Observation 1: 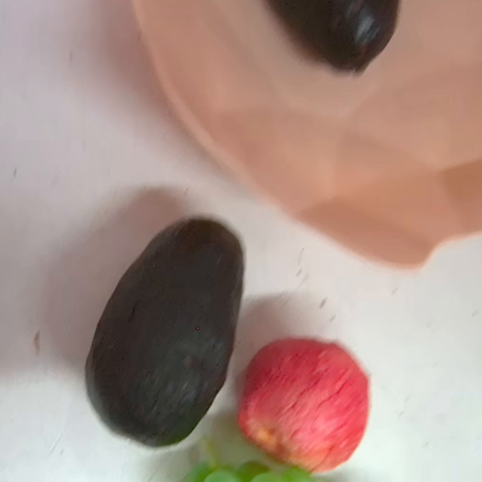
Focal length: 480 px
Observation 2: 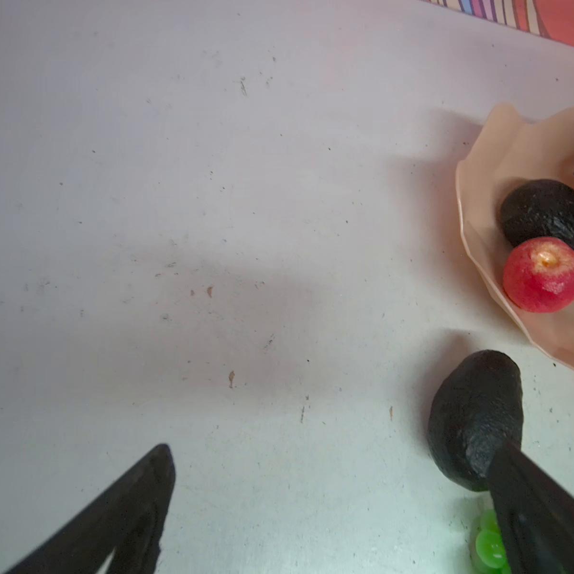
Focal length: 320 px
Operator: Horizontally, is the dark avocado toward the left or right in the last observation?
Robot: Right.
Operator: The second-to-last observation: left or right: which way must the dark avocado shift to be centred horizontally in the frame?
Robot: Right.
